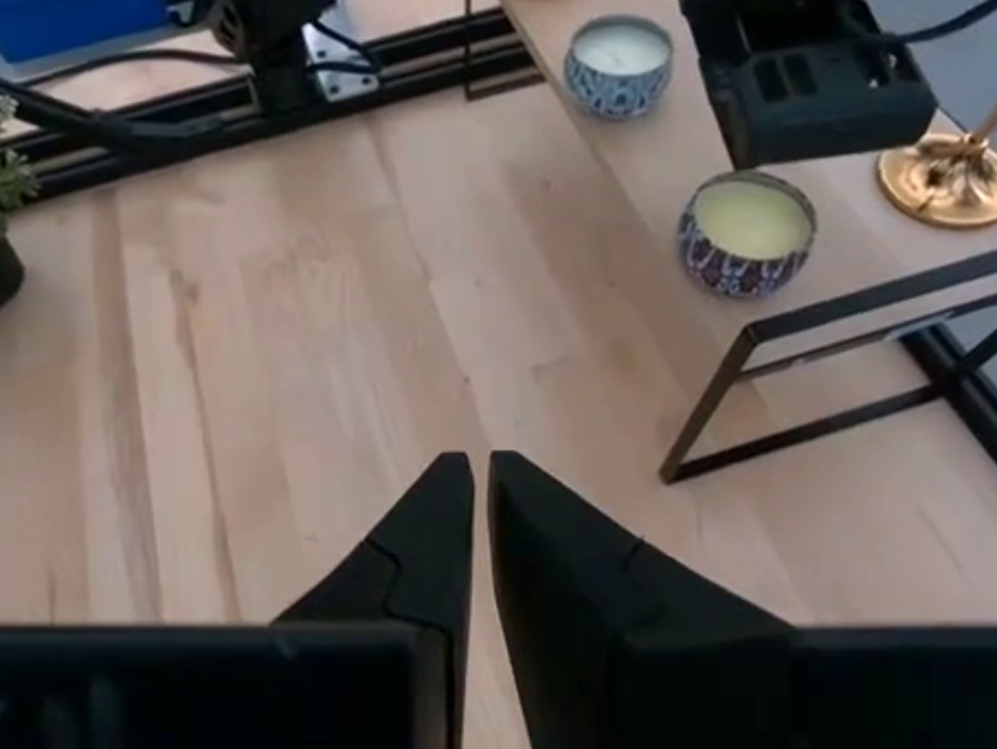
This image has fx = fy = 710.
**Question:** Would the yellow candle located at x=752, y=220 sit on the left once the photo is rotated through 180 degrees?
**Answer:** Yes.

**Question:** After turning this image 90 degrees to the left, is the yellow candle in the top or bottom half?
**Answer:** Top.

